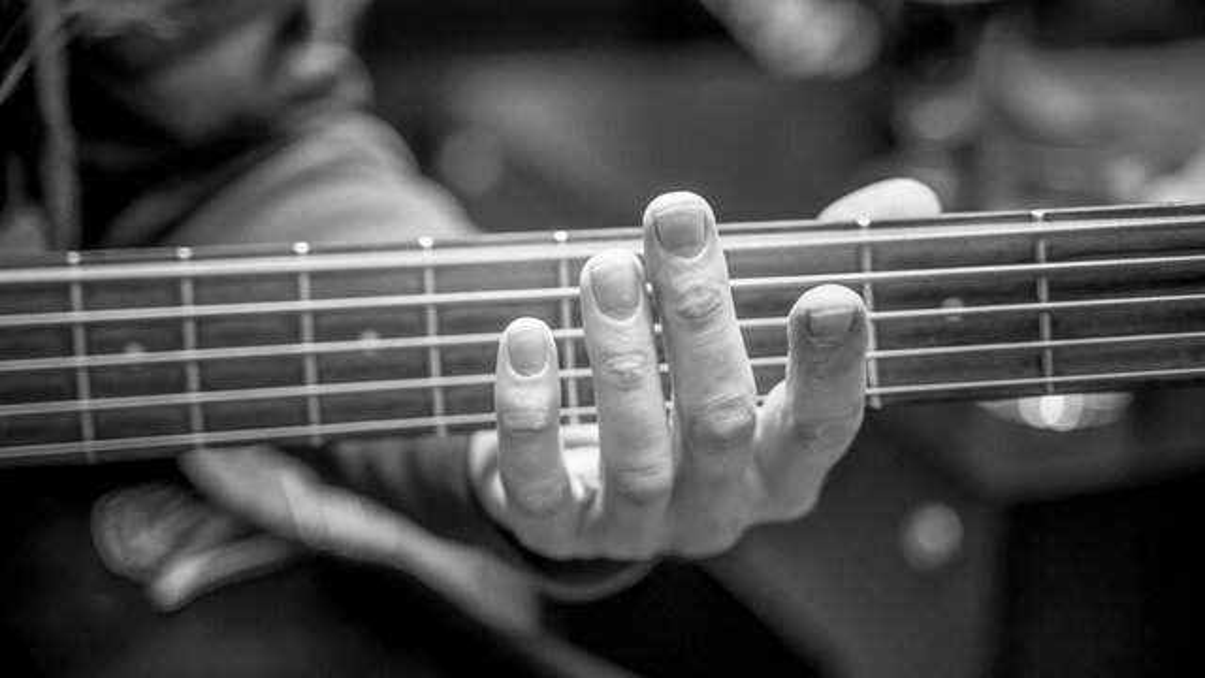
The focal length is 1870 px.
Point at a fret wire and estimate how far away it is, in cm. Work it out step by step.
Pixel: (83, 370)
Edge pixels: (72, 253), (89, 462)
Span in the image = sqrt((89 - 72)^2 + (462 - 253)^2) = 210 px
Real span: about 5.9 cm
Depth = focal length * real span / span in the image = 1870 * 5.9 / 210 = 52.5 cm
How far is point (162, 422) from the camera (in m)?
0.53
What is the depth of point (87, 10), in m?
0.59
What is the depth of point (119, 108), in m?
0.65
